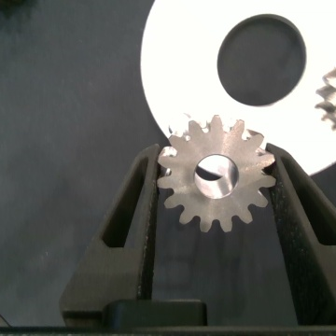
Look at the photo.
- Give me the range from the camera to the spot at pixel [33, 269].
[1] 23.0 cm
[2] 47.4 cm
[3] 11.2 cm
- 1
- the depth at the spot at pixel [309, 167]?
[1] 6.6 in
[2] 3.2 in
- 1
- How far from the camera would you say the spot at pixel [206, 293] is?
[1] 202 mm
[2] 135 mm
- 1
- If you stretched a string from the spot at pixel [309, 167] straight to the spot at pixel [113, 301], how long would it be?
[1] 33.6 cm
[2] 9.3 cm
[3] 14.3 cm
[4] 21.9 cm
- 3
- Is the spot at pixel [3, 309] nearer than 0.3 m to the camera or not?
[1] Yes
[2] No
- 1
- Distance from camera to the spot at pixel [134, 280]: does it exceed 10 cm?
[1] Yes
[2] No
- 2
